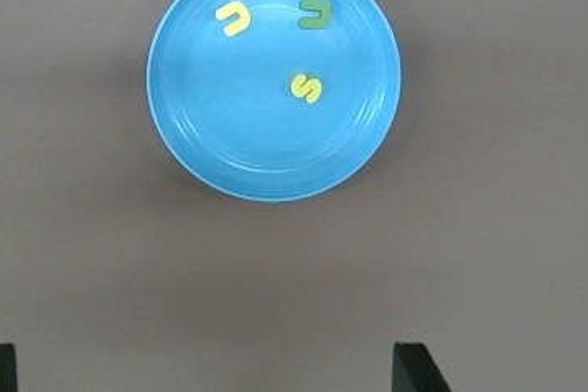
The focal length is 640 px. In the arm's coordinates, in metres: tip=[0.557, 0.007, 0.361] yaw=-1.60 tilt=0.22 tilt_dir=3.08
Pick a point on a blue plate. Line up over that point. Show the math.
Blue plate: at (244, 134)
Going straight down, the gripper lands at: (236, 58)
Error right in the image: about 0.005 m
Error up in the image: about -0.063 m
Image right, in the arm's axes = (cos(yaw), sin(yaw)) = (cos(-1.60), sin(-1.60)) = (-0.029, -1.000)
Image up, in the arm's axes = (-sin(yaw), cos(yaw)) = (1.000, -0.029)
Move = error right * image right + error up * image up = 0.005 * (-0.029, -1.000) + (-0.063) * (1.000, -0.029) = (-0.063, -0.003) m
Goal = tip + move = (0.557, 0.007) + (-0.063, -0.003) = (0.494, 0.004) m
Distance to move = sqrt((-0.063)^2 + (-0.003)^2) = 0.063 m
Already lined up (within 0.02 m)? 0.063 >= 0.02, so no
